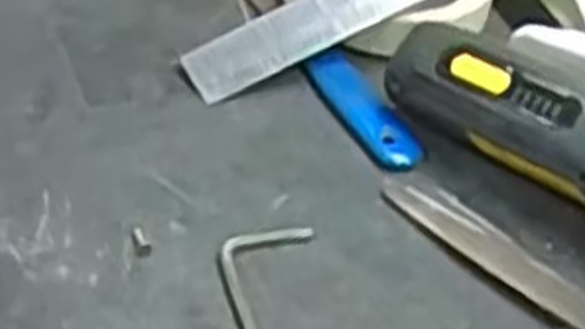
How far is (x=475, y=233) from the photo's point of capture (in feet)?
1.423

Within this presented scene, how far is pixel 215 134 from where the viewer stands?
18.02 inches

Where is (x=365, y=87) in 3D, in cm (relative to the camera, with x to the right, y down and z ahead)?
(2.9, -3.0, 48.3)

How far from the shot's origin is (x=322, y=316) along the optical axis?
0.400m

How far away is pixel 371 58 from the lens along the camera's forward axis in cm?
49.0

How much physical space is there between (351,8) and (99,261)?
0.152 meters

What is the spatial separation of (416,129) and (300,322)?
102 millimetres

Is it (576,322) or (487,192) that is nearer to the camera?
(576,322)

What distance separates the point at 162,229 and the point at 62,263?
0.036 meters

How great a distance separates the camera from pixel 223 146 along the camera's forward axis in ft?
1.486

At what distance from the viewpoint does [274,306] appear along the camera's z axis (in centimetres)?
40.3

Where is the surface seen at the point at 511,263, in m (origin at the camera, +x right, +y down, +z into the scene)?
(0.076, 0.034, 0.426)

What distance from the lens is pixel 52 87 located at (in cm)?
45.8

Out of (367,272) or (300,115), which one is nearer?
(367,272)

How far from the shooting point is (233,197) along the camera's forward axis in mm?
434

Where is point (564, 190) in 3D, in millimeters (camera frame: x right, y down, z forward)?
(95, 9, 426)

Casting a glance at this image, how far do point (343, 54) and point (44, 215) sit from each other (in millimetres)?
138

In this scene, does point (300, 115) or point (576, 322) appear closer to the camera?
point (576, 322)

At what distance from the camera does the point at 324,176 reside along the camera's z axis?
17.79 inches

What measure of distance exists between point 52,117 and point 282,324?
0.119 m

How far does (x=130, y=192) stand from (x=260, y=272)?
0.057 metres
